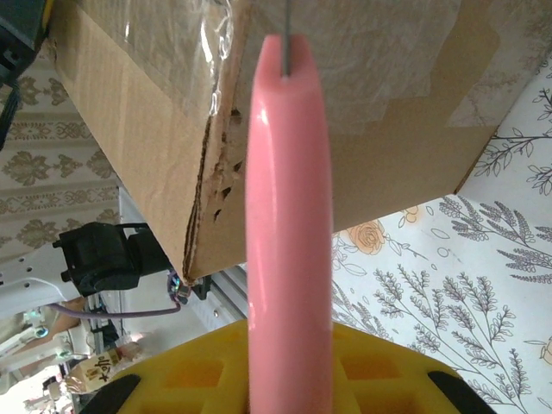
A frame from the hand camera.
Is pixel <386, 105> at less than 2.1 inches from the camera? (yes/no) no
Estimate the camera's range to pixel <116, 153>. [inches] 5.1 inches
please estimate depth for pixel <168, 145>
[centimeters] 8.9 centimeters
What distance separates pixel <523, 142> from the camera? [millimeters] 162 millimeters
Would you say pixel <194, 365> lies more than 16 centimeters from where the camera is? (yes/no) no
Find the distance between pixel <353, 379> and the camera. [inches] 2.8 inches
